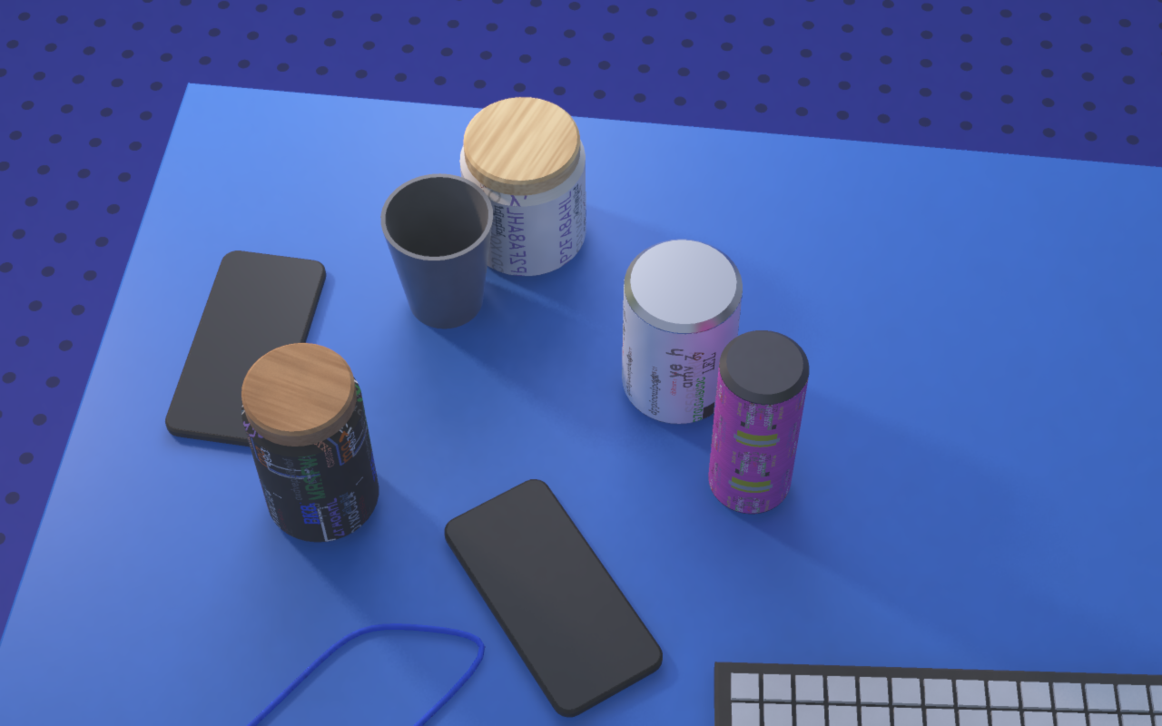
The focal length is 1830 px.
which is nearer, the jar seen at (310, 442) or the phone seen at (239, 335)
jar
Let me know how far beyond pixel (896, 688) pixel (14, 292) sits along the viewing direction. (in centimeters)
104.5
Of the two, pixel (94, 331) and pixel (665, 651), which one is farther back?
pixel (94, 331)
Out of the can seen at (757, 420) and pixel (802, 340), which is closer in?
can seen at (757, 420)
